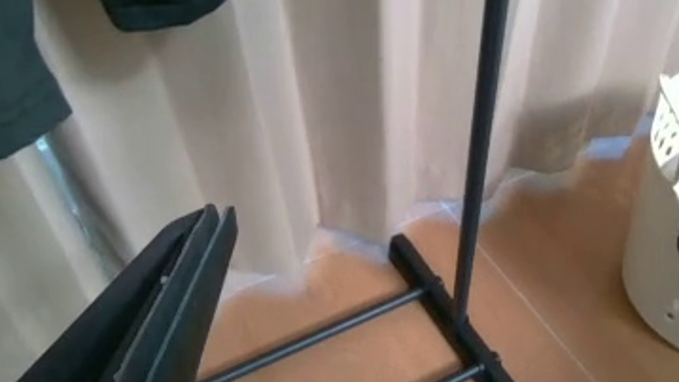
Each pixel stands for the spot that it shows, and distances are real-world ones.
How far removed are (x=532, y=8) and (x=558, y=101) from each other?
0.667ft

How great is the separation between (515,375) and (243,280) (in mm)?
463

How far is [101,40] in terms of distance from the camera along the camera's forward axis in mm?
670

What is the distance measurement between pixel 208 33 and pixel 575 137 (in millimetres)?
703

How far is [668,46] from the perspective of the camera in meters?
1.111

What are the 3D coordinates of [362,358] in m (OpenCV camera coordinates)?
(0.036, 0.255, 0.927)

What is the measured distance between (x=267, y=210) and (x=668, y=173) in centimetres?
55.8

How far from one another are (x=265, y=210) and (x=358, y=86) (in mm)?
225

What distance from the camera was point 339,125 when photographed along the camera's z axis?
92.6 cm

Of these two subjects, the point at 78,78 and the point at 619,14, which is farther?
the point at 619,14

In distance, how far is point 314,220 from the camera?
1.068 m

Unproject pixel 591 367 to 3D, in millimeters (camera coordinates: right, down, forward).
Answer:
(380, 266, 878)

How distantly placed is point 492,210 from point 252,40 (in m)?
0.586

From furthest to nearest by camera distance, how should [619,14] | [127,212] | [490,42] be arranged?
[619,14] → [127,212] → [490,42]

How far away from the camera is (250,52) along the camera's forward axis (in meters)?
0.756

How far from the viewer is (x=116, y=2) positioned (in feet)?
1.538

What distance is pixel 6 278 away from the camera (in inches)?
32.45

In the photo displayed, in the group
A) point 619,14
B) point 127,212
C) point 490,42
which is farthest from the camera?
point 619,14

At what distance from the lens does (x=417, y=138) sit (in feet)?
3.412

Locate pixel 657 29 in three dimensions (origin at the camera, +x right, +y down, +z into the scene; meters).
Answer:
(0.564, -0.289, 1.063)

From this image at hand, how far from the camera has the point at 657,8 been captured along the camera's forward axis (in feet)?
3.365

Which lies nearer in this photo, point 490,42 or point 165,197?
point 490,42

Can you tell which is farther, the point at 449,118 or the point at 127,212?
the point at 449,118
